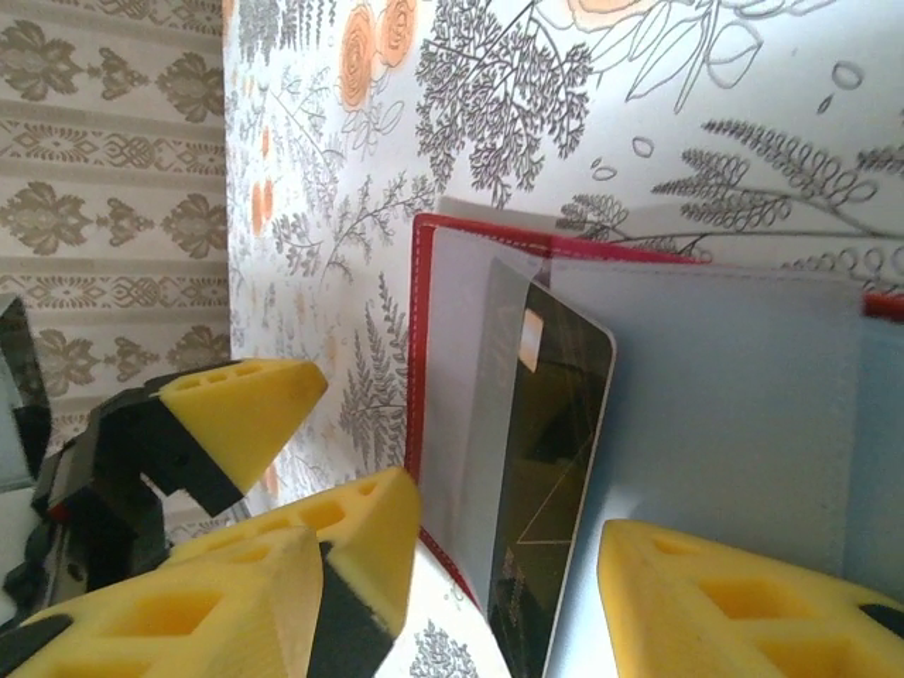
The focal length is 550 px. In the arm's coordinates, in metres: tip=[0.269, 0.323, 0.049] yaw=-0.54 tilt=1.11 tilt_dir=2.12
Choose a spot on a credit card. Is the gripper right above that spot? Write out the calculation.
Credit card: at (554, 424)
Where the gripper would land: (595, 517)
Offset right in the picture ≈ -0.011 m
Offset up in the picture ≈ 0.017 m
Picture right, in the arm's axes = (cos(yaw), sin(yaw)) = (cos(-0.54), sin(-0.54)) = (0.858, -0.514)
Picture up, in the arm's axes = (-sin(yaw), cos(yaw)) = (0.514, 0.858)
Move = offset right × picture right + offset up × picture up = -0.011 × (0.858, -0.514) + 0.017 × (0.514, 0.858) = (-0.001, 0.020) m
New position = tip + move = (0.269, 0.323) + (-0.001, 0.020) = (0.268, 0.343) m
Distance to move = √((-0.001)² + 0.020²) = 0.02002 m
Lined up (within 0.02 m)? 0.02002 ≥ 0.02, so no
